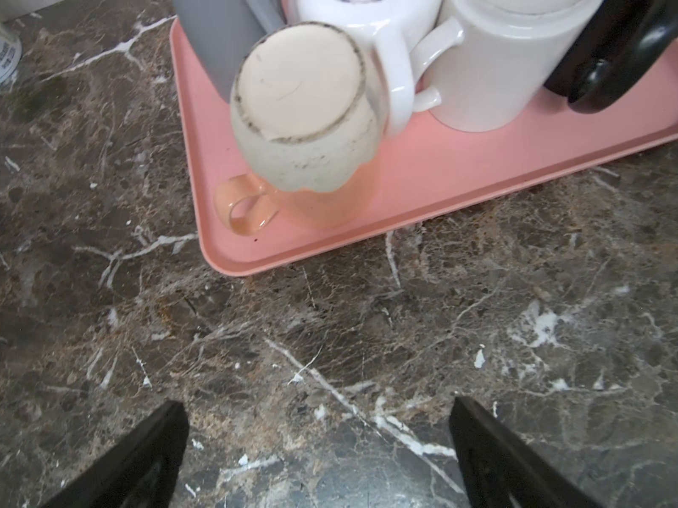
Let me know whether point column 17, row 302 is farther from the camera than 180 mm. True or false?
True.
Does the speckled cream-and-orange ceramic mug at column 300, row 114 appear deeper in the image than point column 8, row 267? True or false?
False.
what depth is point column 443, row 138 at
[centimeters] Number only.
23.2
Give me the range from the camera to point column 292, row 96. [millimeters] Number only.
142
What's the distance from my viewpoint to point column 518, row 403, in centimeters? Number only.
19.1
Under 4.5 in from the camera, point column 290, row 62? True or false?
False.
